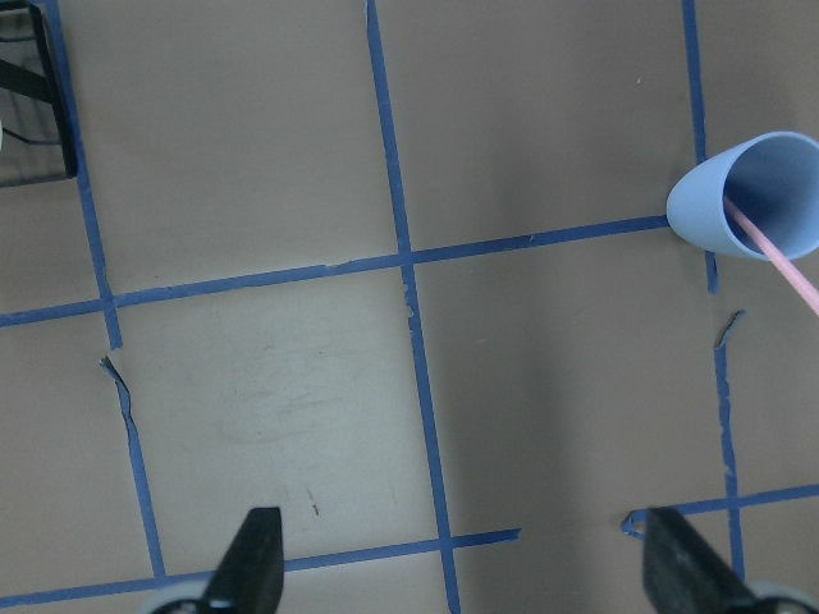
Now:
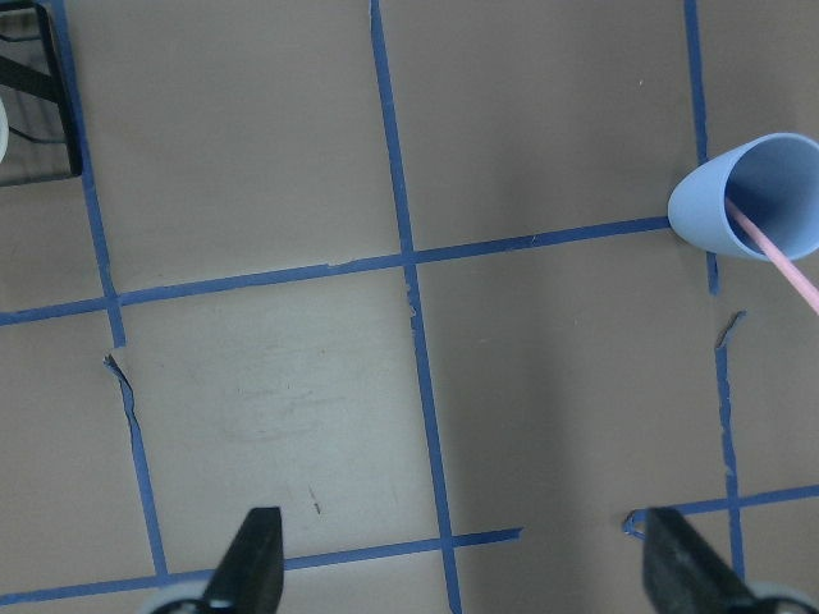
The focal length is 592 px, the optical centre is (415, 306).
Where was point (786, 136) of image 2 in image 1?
[785, 134]
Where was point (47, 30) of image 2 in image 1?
[42, 30]
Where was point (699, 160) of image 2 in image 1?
[697, 159]
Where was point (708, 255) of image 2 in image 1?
[707, 254]
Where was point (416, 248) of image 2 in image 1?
[414, 249]
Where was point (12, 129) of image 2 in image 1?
[6, 131]
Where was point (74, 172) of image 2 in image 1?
[70, 173]
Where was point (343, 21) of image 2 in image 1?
[339, 20]
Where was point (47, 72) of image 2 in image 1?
[42, 72]
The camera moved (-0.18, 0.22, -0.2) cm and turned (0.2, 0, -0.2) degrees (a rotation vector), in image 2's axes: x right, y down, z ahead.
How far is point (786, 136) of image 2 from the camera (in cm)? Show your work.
Same point in image 1: (785, 134)
Lens distortion: small
Without the rotation = (785, 134) rotated by (-0.2, 0, 0.2) degrees = (785, 138)
Parallax in y = 138 - 136 = 2 px, too small to triangulate
Estimated depth ~ 36.0 cm
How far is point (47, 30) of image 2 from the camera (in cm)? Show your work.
Same point in image 1: (42, 30)
Lens distortion: small
Without the rotation = (42, 30) rotated by (-0.2, 0, 0.2) degrees = (44, 31)
Parallax in x = 44 - 47 = -3 px, too small to triangulate
Estimated depth ~ 45.2 cm
